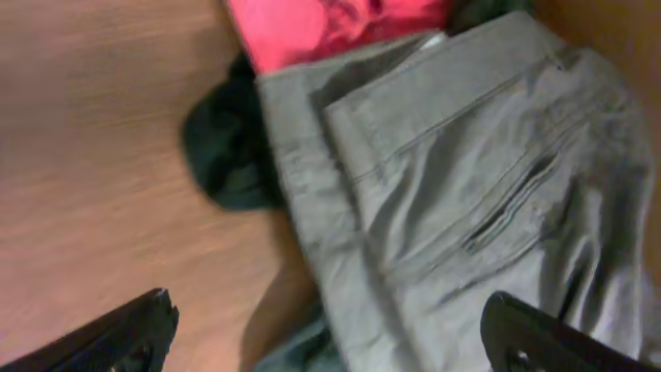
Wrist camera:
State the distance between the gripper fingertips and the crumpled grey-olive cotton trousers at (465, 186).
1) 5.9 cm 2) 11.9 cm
2
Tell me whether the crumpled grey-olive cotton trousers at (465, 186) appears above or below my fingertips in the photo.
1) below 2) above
2
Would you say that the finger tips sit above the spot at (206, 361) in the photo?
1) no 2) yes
2
